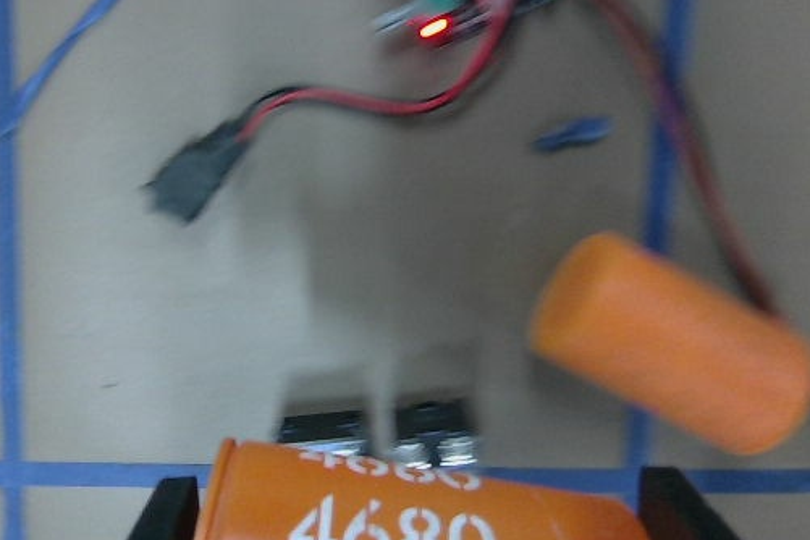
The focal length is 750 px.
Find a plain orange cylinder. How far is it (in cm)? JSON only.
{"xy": [624, 317], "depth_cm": 23.9}
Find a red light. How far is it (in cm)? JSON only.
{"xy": [437, 26], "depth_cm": 26.2}
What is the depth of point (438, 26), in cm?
26.2
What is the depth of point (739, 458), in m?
0.288
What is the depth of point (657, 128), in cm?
27.0
